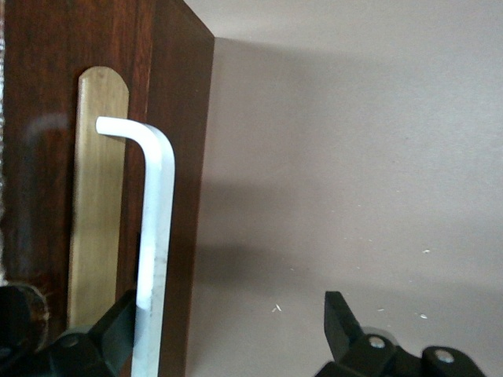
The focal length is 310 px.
Compute the x-y correction (gripper frame, no approach) needed to point the gripper at the bar located at <152, 252>. Give it in cm. Leave out the unit. Use signs: + is right and up. -> [-3.4, 3.8]
From the camera, how far is the bar located at <152, 252>, in cm? Leave out the unit. -> 13.2
